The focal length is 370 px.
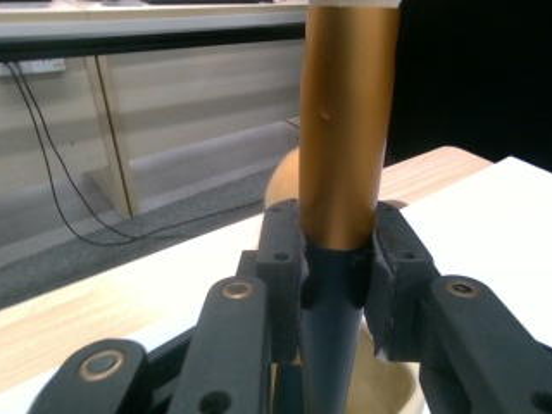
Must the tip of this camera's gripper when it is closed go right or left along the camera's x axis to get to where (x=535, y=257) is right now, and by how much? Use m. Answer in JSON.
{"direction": "right", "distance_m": 0.251}

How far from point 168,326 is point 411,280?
254 millimetres

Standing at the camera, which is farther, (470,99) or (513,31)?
(470,99)

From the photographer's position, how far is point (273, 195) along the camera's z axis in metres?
0.166

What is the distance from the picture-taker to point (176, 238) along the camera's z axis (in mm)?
1398

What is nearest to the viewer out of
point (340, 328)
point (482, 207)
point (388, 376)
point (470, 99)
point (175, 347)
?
point (175, 347)

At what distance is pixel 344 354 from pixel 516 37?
1.151 metres

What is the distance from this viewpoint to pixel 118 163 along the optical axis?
132.8cm

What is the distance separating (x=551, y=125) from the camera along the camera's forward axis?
0.918 m

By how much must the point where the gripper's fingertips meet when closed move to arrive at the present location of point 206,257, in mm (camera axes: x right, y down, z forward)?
(-85, 45, 266)

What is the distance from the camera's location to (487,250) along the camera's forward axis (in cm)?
37.4

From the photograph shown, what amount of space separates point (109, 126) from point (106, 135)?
0.104 ft

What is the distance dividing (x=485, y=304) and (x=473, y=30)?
1.231m

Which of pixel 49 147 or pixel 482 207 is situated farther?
pixel 49 147

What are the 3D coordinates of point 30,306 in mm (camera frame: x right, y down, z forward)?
(-209, 85, 326)

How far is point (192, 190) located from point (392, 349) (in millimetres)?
1627

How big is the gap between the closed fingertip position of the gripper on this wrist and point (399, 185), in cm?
43.0

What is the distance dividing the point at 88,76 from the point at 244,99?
23.08 inches

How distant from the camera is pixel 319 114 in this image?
0.247 ft

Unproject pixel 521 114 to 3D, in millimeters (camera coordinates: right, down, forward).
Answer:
(670, -252, 980)

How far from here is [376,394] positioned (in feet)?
0.553

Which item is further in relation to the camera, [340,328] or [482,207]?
[482,207]

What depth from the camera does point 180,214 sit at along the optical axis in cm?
151.5

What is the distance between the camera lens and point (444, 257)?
0.363 m

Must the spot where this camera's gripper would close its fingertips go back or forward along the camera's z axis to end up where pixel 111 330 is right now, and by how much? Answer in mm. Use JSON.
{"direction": "forward", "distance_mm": 195}

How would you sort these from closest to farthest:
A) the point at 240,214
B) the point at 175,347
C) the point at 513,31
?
the point at 175,347, the point at 513,31, the point at 240,214

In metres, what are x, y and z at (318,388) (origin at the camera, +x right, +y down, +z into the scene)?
(0.011, 0.048, 0.097)
